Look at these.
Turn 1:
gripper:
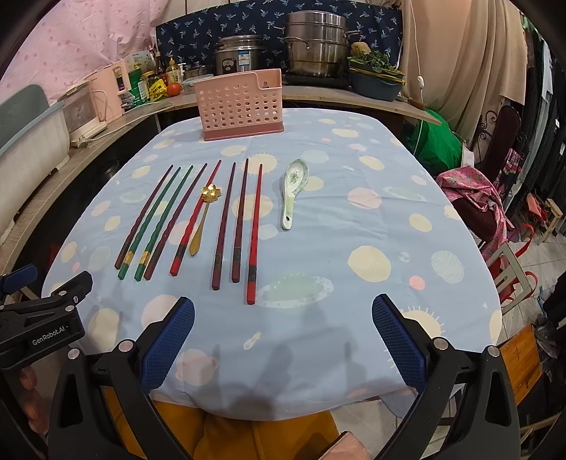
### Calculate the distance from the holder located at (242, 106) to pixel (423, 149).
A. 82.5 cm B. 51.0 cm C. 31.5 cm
A.

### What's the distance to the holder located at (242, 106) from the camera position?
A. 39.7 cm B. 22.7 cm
A.

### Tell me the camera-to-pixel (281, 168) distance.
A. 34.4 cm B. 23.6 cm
A.

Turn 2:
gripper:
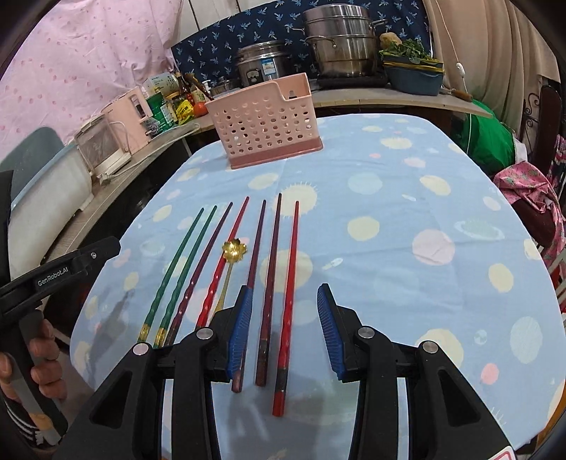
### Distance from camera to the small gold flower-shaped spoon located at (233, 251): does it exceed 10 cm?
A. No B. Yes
B.

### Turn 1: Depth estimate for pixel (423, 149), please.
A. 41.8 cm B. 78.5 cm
B.

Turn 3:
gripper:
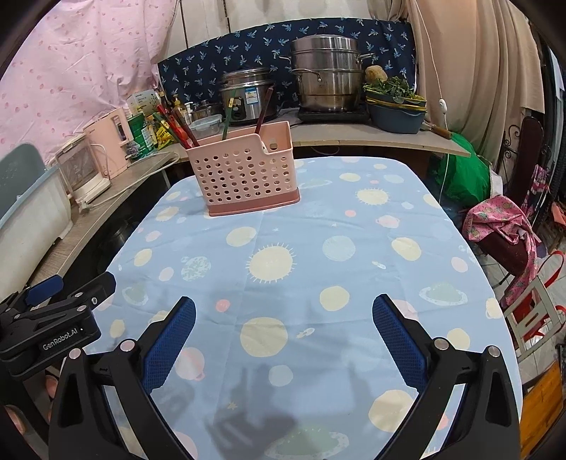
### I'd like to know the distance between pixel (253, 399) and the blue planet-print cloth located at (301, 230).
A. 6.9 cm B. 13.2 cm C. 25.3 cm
C.

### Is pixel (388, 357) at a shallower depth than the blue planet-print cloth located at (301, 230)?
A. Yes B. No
A.

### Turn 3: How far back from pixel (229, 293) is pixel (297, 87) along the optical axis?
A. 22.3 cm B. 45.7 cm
B.

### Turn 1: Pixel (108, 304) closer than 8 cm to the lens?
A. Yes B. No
B.

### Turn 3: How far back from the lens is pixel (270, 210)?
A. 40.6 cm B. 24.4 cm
A.

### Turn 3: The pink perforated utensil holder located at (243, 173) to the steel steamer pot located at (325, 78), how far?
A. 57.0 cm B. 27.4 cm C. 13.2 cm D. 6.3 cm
A.

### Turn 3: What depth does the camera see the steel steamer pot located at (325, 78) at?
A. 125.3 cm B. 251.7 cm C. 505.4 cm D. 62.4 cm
D.

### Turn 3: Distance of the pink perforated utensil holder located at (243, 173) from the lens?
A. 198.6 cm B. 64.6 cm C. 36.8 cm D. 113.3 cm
C.

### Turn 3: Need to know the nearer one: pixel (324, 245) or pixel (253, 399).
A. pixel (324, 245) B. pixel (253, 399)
B.

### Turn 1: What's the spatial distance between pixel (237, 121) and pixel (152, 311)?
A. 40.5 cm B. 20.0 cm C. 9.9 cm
A.

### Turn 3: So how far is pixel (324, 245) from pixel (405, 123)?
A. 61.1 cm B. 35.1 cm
A.

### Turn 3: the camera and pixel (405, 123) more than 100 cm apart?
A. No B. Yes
A.

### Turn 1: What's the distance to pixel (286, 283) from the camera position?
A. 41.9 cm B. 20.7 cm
B.

